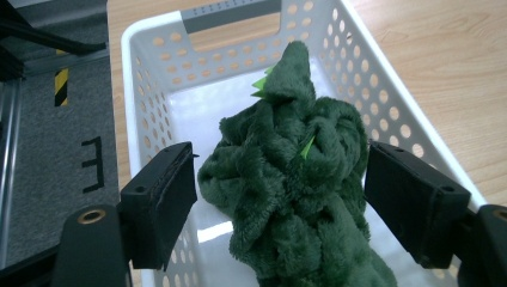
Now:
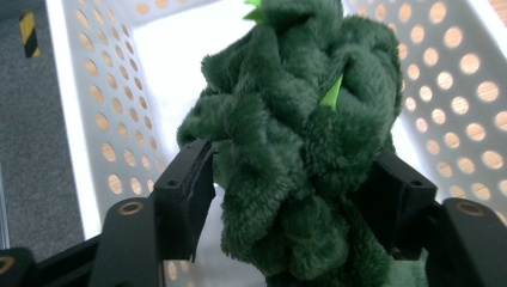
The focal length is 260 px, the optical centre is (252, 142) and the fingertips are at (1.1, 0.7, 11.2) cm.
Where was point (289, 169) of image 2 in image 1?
[275, 193]
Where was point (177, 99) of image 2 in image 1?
[197, 148]
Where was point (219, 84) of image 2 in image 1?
[232, 138]
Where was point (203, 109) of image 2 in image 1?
[220, 156]
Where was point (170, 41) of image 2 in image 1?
[194, 104]
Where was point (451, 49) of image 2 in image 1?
[394, 121]
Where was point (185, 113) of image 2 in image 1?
[206, 158]
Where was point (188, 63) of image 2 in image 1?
[207, 122]
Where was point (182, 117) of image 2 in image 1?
[202, 162]
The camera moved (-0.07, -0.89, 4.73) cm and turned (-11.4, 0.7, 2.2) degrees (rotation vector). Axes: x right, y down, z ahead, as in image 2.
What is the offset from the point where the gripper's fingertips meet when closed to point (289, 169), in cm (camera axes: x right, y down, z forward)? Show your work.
Match in image 1: (275, 193)
Lens distortion: small
With the camera's turn undone = (275, 193) rotated by (11.4, -0.7, -2.2) degrees = (272, 140)
Parallax in y = 140 - 169 = -29 px
Pixels from centre = 140 - 142 = -2 px
Depth = (focal length * move down - pixels from centre * move ahead) / parallax = (260 * (-0.89) - (-2) * 4.73) / (-29) = (-231.4 - (-9.46)) / (-29) = -221.94 / (-29) = 7.7 cm
Right of the camera = (x - centre x) * depth / focal length = (289 - 252) * 7.7 / 260 = 1.1 cm
Down from the camera = (y - centre y) * depth / focal length = (169 - 142) * 7.7 / 260 = 0.8 cm
Offset = (right, down, depth) - fingertips = (1.1, 0.8, 7.7) - (1.1, 0.7, 11.2) = (0.0, 0.1, -3.5) cm
Between the fingers? maybe
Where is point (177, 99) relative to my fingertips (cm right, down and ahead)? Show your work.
Match in image 1: (197, 148)
Lens distortion: small
With the camera's turn undone = (197, 148) rotated by (11.4, -0.7, -2.2) degrees = (192, 98)
Parallax in x = 192 - 177 = 15 px
Pixels from centre = 192 - 252 = -60 px
Depth = (focal length * move right - pixels from centre * move ahead) / parallax = (260 * (-0.07) - (-60) * 4.73) / 15 = (-18.2 - (-283.8)) / 15 = 265.6 / 15 = 17.7 cm
Right of the camera = (x - centre x) * depth / focal length = (177 - 252) * 17.7 / 260 = -5.1 cm
Down from the camera = (y - centre y) * depth / focal length = (99 - 142) * 17.7 / 260 = -2.9 cm
Offset = (right, down, depth) - fingertips = (-5.1, -2.9, 17.7) - (1.1, 0.7, 11.2) = (-6.2, -3.6, 6.5) cm
Between the fingers? no
